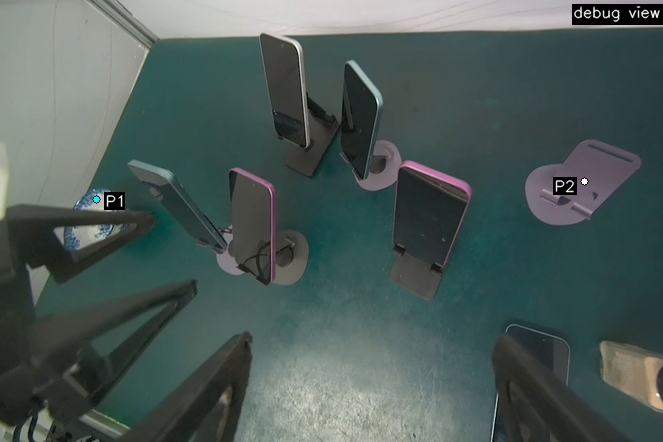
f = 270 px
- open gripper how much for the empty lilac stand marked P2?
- around 73 millimeters
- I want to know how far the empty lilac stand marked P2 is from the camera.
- around 308 millimeters
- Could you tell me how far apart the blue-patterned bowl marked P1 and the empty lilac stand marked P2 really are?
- around 808 millimeters
